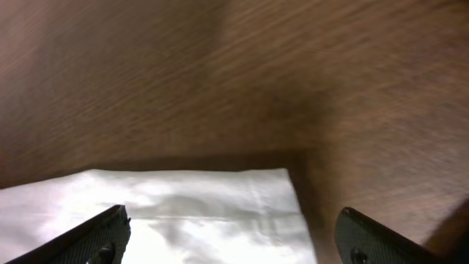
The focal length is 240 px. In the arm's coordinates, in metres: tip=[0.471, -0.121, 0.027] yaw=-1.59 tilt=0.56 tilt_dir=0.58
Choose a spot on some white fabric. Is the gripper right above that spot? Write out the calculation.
White fabric: at (214, 217)
Spot straight below the gripper: (253, 197)
Error right in the image ~ -0.024 m
Error up in the image ~ -0.013 m
Image right, in the arm's axes = (cos(yaw), sin(yaw)) = (cos(-1.59), sin(-1.59)) = (-0.019, -1.000)
Image up, in the arm's axes = (-sin(yaw), cos(yaw)) = (1.000, -0.019)
Move = error right * image right + error up * image up = -0.024 * (-0.019, -1.000) + (-0.013) * (1.000, -0.019) = (-0.013, 0.024) m
Target = tip + move = (0.471, -0.121) + (-0.013, 0.024) = (0.458, -0.097) m
Length of the move = sqrt((-0.013)**2 + 0.024**2) = 0.027 m
Lined up (within 0.02 m)? 0.027 >= 0.02, so no
